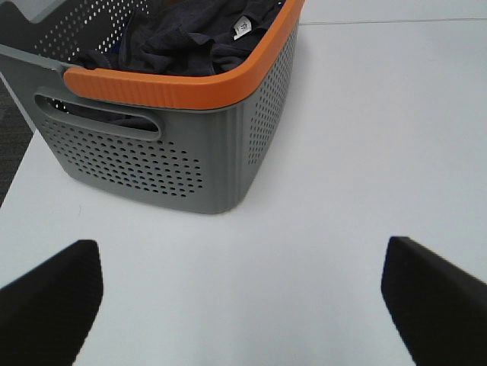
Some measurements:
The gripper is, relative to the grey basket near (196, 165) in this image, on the right.
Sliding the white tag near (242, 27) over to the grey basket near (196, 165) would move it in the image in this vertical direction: down.
